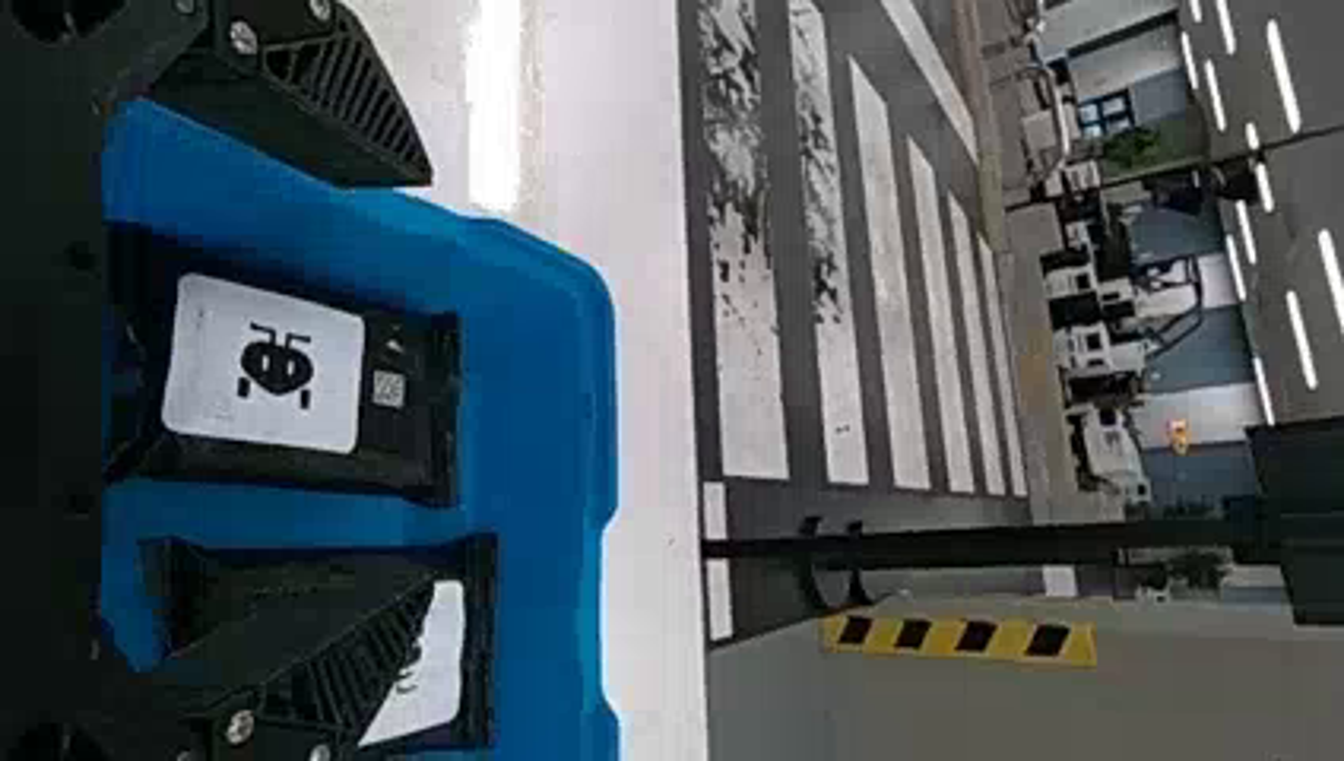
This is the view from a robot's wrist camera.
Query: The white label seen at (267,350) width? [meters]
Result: 0.062 m.
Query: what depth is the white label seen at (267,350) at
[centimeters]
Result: 24.1 cm.
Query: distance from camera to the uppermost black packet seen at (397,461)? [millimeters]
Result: 280 mm.
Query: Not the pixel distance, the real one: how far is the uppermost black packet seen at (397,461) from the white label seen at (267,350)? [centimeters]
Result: 6.6 cm.
